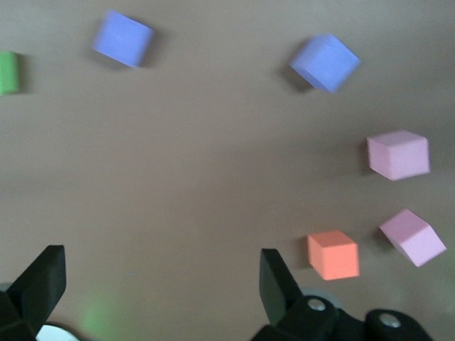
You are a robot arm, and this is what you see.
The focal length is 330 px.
[request] The purple block seen at (123, 39): left or right of the hand?
[reply] Left
[request] Question for the scene: gripper goes 23 centimetres ahead in its facing direction — is the purple block seen at (123, 39) still beyond it? True or false?
[reply] True
[request] how about the purple block seen at (123, 39), up or down from the tool axis in the gripper cam?
[reply] Up
